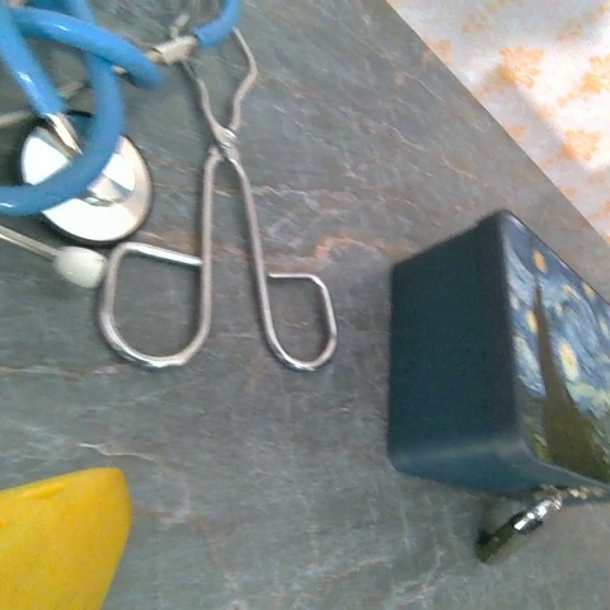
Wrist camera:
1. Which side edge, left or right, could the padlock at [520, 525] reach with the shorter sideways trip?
right
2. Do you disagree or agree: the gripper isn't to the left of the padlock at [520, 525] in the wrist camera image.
disagree
